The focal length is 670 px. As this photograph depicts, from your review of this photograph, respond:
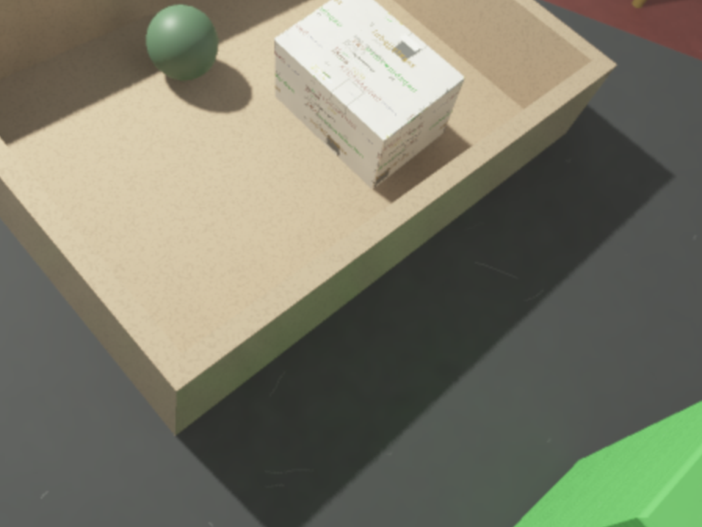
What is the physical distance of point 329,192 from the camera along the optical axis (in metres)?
0.488

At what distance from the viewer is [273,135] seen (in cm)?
50.3

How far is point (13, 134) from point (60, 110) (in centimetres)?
3.7

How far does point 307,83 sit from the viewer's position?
1.539ft

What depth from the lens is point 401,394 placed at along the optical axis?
0.424 metres

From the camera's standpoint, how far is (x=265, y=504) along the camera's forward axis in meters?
0.371

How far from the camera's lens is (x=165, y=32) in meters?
0.468

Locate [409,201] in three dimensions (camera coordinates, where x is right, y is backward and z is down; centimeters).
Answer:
(3.4, -40.6, -3.7)

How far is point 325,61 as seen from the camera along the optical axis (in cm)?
46.1

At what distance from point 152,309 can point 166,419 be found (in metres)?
0.074

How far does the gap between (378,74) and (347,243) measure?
0.143 meters

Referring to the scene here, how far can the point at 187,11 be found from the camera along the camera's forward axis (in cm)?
47.4

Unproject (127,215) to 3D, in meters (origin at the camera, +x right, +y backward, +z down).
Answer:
(-0.149, -0.439, -0.032)

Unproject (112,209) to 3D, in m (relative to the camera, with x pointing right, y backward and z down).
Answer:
(-0.159, -0.439, -0.036)

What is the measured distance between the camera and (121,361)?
37.7cm
